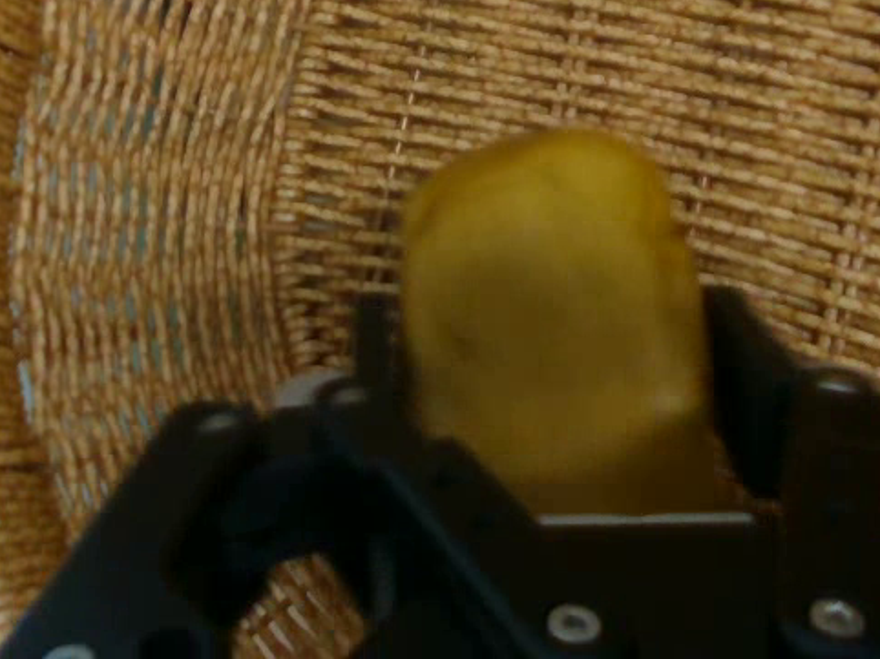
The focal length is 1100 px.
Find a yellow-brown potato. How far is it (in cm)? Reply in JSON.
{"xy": [552, 294], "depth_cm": 17.1}
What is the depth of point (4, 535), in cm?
18.7
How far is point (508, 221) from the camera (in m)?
0.175
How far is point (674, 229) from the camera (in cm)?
18.2
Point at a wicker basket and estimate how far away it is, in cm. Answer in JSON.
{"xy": [227, 10], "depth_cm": 24.0}
